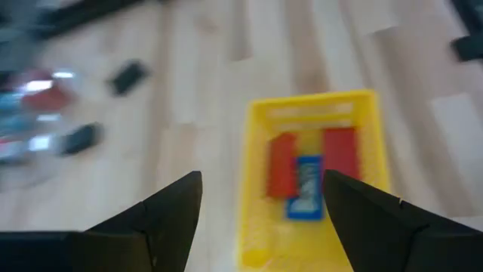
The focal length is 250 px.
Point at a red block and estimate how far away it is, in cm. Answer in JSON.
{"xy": [282, 188], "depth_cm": 22.3}
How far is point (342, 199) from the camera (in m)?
0.089
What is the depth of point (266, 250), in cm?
21.6
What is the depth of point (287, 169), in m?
0.225
